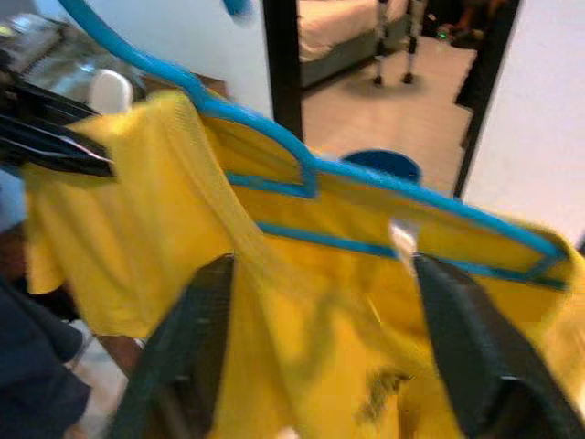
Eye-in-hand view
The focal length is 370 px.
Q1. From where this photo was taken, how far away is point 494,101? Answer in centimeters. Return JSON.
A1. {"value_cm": 91.9}

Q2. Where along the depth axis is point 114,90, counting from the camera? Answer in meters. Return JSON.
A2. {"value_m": 0.784}

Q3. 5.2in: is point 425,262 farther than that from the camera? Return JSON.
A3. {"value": false}

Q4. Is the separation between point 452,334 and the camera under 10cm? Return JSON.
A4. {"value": true}

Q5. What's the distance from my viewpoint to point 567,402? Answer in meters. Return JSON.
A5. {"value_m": 0.067}

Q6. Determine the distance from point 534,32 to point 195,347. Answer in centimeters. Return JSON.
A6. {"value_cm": 103.0}

